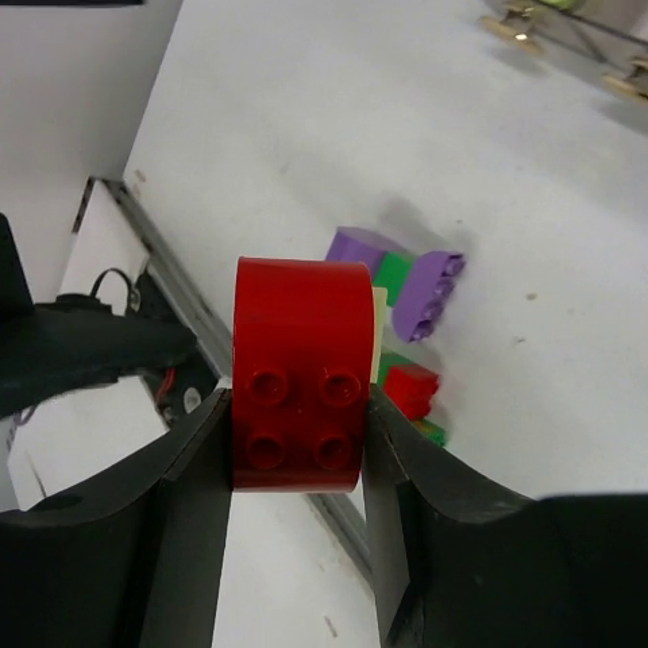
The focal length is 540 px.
<question>Not the length, the width: how wide is the red rounded lego at column 299, row 371, in centimeters?</question>
<answer>The red rounded lego at column 299, row 371 is roughly 3.1 centimeters across.</answer>
<question>what length is the red rounded lego at column 299, row 371
Give it in centimeters.</question>
<answer>The longest visible dimension of the red rounded lego at column 299, row 371 is 5.6 centimeters.</answer>
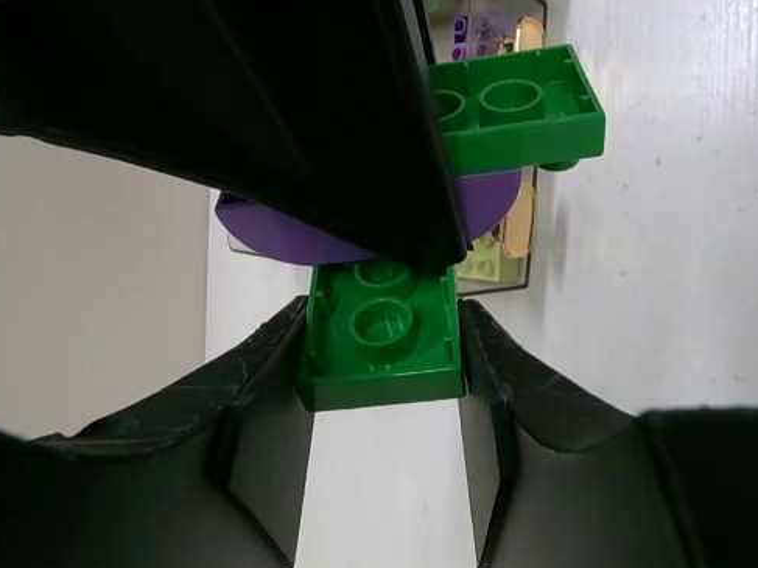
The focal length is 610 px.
<question>Not the length, the width: how wide is the green lego at column 382, row 347, in centimeters?</question>
<answer>The green lego at column 382, row 347 is roughly 3.1 centimeters across.</answer>
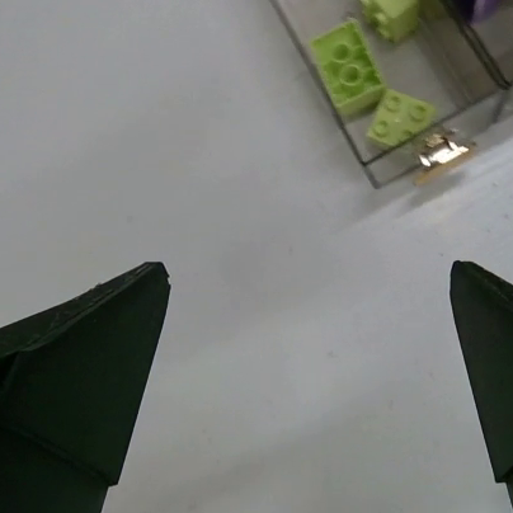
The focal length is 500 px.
<question>Not the length, the width: how wide is the lego at column 349, row 66, in centimeters?</question>
<answer>The lego at column 349, row 66 is roughly 3.3 centimeters across.</answer>
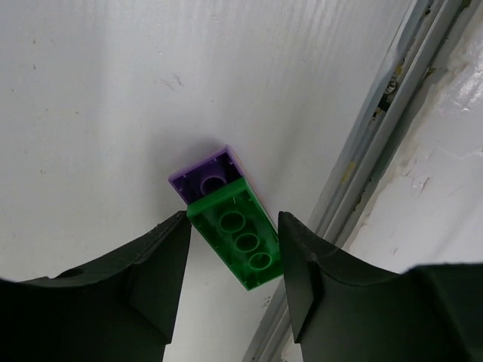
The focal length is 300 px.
<question>Not the length, the width: how wide is the green brick at column 235, row 234, in centimeters?</question>
<answer>The green brick at column 235, row 234 is roughly 3.1 centimeters across.</answer>
